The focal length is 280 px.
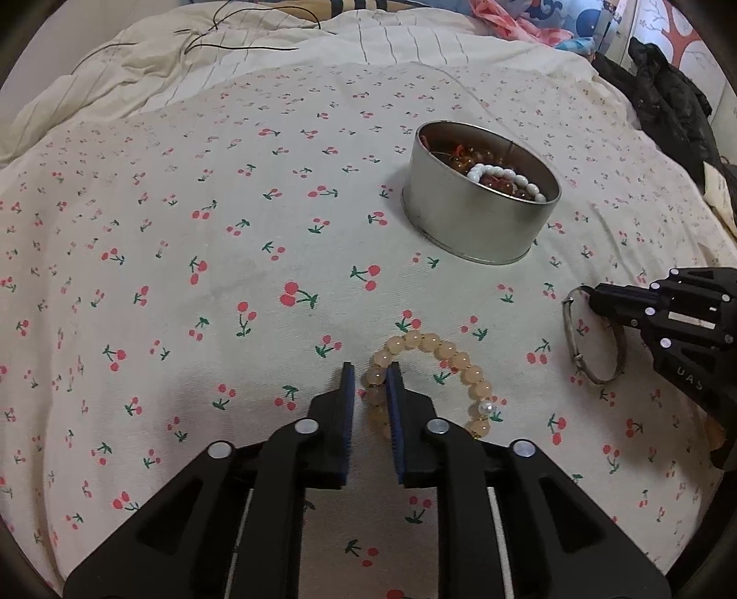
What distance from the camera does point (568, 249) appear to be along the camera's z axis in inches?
6.50

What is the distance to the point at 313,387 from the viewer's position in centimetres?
12.1

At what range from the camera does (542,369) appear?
0.408 feet

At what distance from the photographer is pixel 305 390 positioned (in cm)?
12.0

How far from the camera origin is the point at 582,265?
0.159m

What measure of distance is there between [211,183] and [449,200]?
159 millimetres

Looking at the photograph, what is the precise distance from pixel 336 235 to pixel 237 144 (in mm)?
133

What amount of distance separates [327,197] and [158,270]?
0.118 metres

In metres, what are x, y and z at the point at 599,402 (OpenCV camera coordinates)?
(0.135, 0.059, 0.115)

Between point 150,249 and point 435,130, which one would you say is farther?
point 435,130

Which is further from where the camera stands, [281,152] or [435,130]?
[281,152]

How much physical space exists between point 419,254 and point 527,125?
27.0 centimetres

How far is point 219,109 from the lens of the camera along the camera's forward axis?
0.248 metres

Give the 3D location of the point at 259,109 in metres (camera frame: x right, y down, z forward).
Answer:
(-0.111, -0.197, 0.231)

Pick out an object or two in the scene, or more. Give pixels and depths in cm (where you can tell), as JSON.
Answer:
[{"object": "peach bead bracelet", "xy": [454, 357]}, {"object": "tin", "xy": [461, 221], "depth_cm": 14.1}, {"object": "bangle", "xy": [571, 332]}, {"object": "rumpled striped blanket", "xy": [231, 69]}]

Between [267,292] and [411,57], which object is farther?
[411,57]

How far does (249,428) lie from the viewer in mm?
110

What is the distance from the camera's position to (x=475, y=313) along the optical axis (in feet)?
0.451
